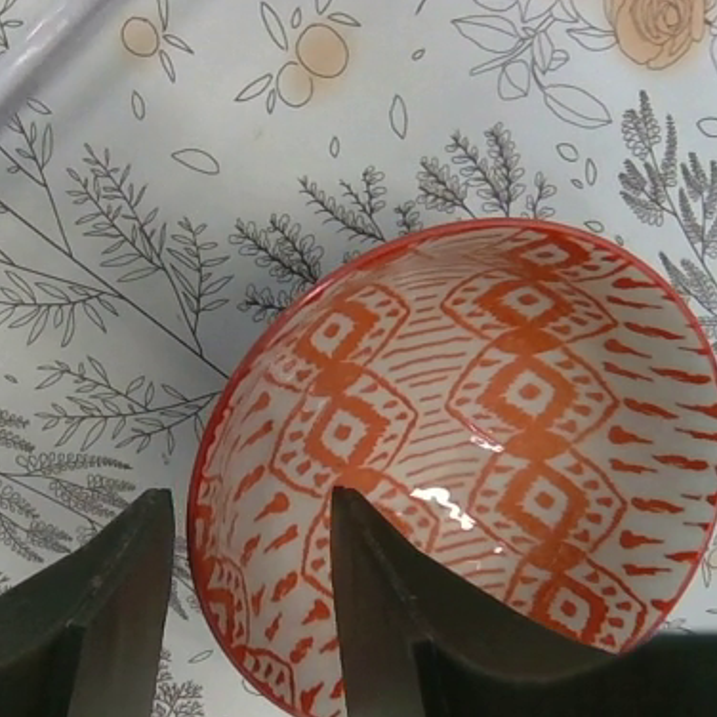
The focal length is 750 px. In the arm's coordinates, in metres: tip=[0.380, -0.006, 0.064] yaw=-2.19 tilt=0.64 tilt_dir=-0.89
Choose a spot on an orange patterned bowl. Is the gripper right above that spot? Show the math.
Orange patterned bowl: pixel (498, 376)
Where the gripper would land: (234, 474)
Gap right in the image ~ 0.072 m
Gap up in the image ~ 0.016 m
Image right, in the arm's axes = (cos(yaw), sin(yaw)) = (cos(-2.19), sin(-2.19)) = (-0.580, -0.814)
Image up, in the arm's axes = (-sin(yaw), cos(yaw)) = (0.814, -0.580)
Move = gap right * image right + gap up * image up = 0.072 * (-0.580, -0.814) + 0.016 * (0.814, -0.580) = (-0.029, -0.068) m
New position = tip + move = (0.380, -0.006) + (-0.029, -0.068) = (0.351, -0.074) m
Length of the move = sqrt((-0.029)**2 + (-0.068)**2) = 0.074 m
Lined up (within 0.02 m)? 0.074 >= 0.02, so no
